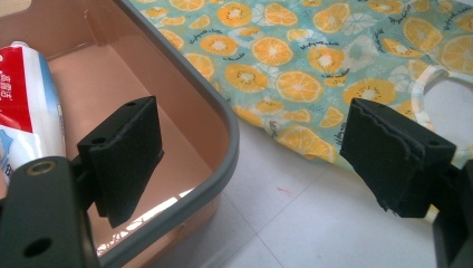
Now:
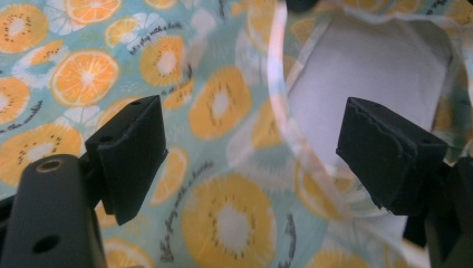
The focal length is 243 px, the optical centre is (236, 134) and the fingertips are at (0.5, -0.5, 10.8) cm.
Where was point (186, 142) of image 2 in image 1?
[340, 105]
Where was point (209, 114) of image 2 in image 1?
[358, 96]
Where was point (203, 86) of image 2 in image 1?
[354, 82]
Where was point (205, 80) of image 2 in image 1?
[356, 80]
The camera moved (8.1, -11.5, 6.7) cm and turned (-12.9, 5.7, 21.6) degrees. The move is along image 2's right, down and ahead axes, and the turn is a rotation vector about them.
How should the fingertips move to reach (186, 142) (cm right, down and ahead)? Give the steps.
Same point in image 1: (340, 105)
Lens distortion: small
Without the rotation = (340, 105) rotated by (12.9, -5.7, -21.6) degrees = (290, 16)
Shift in y = 16 - 142 = -126 px
Pixels from centre = 16 - 134 = -118 px
Depth = (focal length * move down - pixels from centre * move ahead) / shift = (243 * (-11.5) - (-118) * 6.7) / (-126) = (-2794.5 - (-790.6)) / (-126) = -2003.9 / (-126) = 15.9 cm
Right of the camera = (x - centre x) * depth / focal length = (186 - 236) * 15.9 / 243 = -3.3 cm
Down from the camera = (y - centre y) * depth / focal length = (142 - 134) * 15.9 / 243 = 0.5 cm
Offset = (right, down, depth) - fingertips = (-3.3, 0.5, 15.9) - (0.5, -0.5, 10.8) = (-3.8, 1.0, 5.1) cm
Would the fingertips close on that exact spot? no
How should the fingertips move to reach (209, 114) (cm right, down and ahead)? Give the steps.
Same point in image 1: (358, 96)
Lens distortion: small
Without the rotation = (358, 96) rotated by (12.9, -5.7, -21.6) degrees = (305, 0)
Shift in y = 0 - 114 = -114 px
Pixels from centre = 0 - 134 = -134 px
Depth = (focal length * move down - pixels from centre * move ahead) / shift = (243 * (-11.5) - (-134) * 6.7) / (-114) = (-2794.5 - (-897.8)) / (-114) = -1896.7 / (-114) = 16.6 cm
Right of the camera = (x - centre x) * depth / focal length = (209 - 236) * 16.6 / 243 = -1.8 cm
Down from the camera = (y - centre y) * depth / focal length = (114 - 134) * 16.6 / 243 = -1.4 cm
Offset = (right, down, depth) - fingertips = (-1.8, -1.4, 16.6) - (0.5, -0.5, 10.8) = (-2.3, -0.9, 5.8) cm
Would the fingertips close on that exact spot? no
